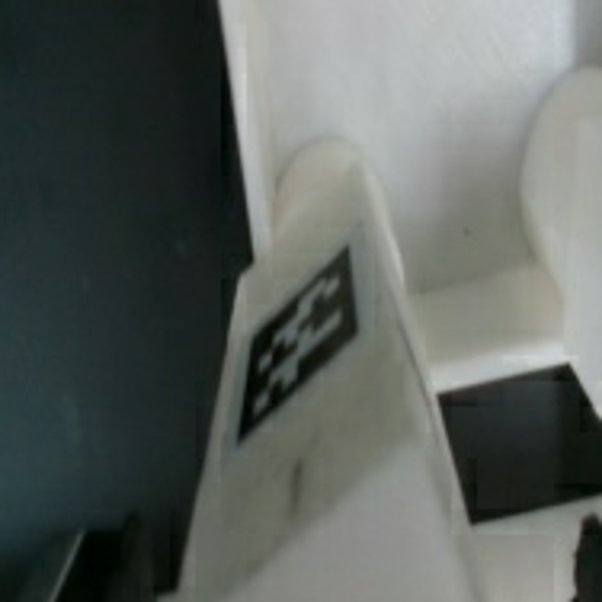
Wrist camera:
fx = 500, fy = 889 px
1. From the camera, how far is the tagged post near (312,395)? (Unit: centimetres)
About 6.4cm.
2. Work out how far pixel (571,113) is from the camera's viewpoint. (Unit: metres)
The camera is 0.121m from pixel (571,113).
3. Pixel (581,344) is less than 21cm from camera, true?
Yes
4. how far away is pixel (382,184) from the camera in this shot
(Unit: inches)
Depth: 5.4in.
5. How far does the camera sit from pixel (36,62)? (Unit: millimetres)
The depth is 132mm.
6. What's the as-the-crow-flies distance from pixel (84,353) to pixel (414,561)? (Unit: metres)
I'd say 0.125m.
